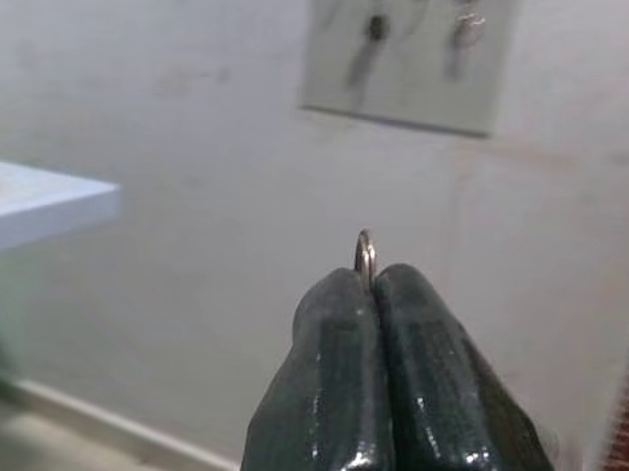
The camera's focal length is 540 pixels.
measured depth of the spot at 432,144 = 30.8 in
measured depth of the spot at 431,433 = 2.3 in
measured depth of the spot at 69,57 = 38.0 in
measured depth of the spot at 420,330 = 2.8 in
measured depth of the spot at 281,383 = 2.6 in
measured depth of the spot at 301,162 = 34.2 in
